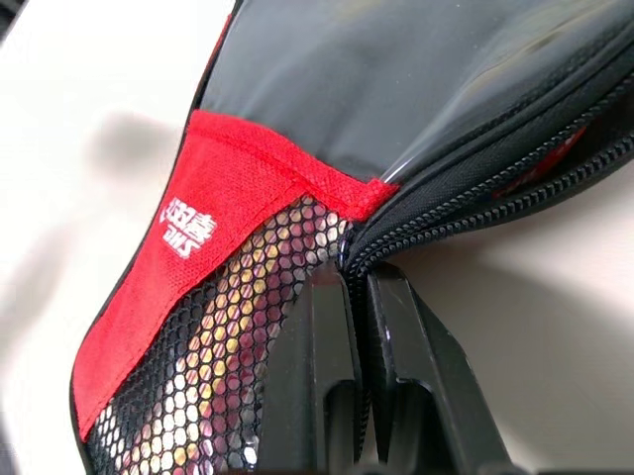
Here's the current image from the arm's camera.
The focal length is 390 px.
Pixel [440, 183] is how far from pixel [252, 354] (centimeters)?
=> It comes to 6.3 centimeters.
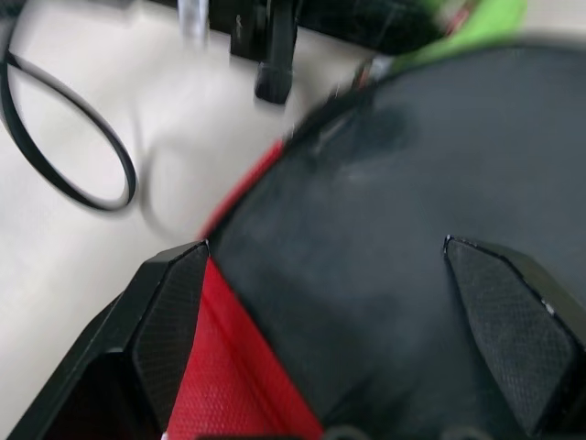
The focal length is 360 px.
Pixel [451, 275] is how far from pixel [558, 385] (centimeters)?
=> It comes to 4.3 centimeters.
